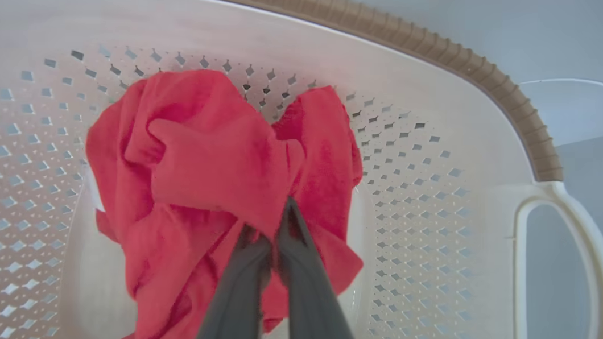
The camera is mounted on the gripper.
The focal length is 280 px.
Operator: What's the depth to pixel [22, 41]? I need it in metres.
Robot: It's roughly 0.099 metres from the lens.
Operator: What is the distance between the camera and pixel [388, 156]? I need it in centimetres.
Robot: 18.7 centimetres, roughly.
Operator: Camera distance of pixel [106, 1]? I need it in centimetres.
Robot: It's 9.4 centimetres away.
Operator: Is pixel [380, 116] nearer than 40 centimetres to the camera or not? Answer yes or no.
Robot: yes
